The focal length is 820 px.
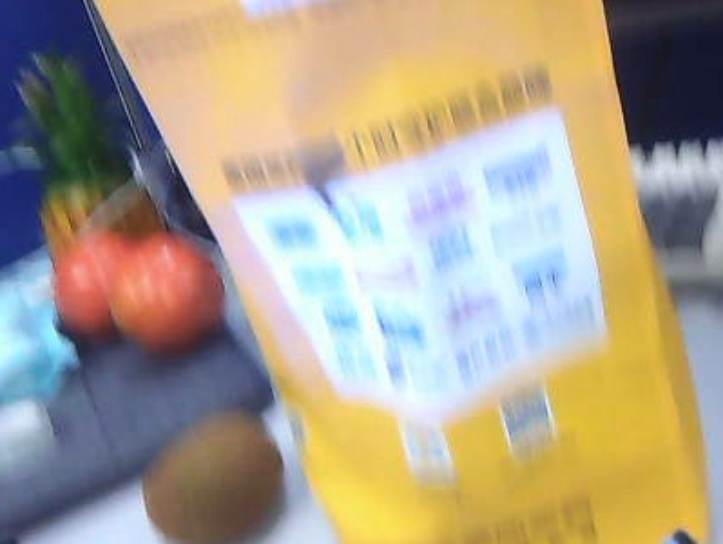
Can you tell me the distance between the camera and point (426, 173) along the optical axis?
0.258 m

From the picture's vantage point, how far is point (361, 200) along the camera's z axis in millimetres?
262

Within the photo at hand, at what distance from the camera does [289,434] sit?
0.515 metres

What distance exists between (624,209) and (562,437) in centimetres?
9.2

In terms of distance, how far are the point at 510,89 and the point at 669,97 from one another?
1.467 feet

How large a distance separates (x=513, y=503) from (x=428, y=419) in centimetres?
5.5

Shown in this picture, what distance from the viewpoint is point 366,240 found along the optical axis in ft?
0.882

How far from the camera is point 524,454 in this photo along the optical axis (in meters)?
0.312

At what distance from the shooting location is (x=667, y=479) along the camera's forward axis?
12.83 inches

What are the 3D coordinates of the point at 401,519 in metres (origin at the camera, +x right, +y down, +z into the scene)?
(0.016, 0.099, 0.337)

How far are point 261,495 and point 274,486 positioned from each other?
0.036 feet

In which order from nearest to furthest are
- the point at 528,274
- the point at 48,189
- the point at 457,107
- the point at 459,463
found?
the point at 457,107, the point at 528,274, the point at 459,463, the point at 48,189

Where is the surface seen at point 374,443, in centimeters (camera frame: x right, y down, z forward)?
(0.5, 6.6, 32.4)

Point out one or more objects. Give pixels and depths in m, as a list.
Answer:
- bag (414, 231): 0.266 m
- kiwifruit (216, 479): 0.421 m

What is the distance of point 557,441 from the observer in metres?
0.311

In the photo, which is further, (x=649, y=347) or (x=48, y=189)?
(x=48, y=189)

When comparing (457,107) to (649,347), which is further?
(649,347)

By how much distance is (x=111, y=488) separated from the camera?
0.506 meters
